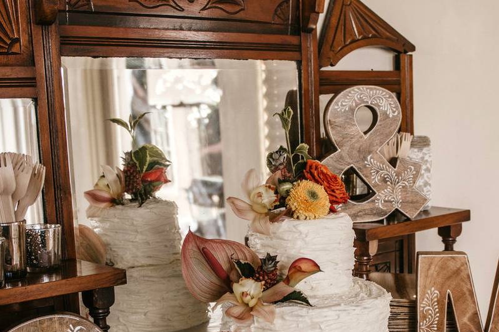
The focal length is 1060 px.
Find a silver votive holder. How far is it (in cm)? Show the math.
Pixel: (43, 247)
Edge pixels: (41, 271), (45, 224)
Size in pixels = √((45 - 41)² + (271 - 224)²) = 47 px
Actual size ≈ 6.9 cm
Depth = focal length · actual size / size in pixels = 1060 · 6.9 / 47 = 155.6 cm
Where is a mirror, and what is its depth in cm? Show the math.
Pixel: (181, 126)
Edge pixels: (66, 112), (284, 140)
Size in pixels = √((284 - 66)² + (140 - 112)²) = 220 px
Actual size ≈ 36.9 cm
Depth = focal length · actual size / size in pixels = 1060 · 36.9 / 220 = 177.8 cm
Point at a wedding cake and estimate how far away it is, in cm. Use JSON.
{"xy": [330, 297], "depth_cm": 153.3}
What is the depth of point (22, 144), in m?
1.590
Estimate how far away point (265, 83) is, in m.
1.865
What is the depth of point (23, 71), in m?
1.586
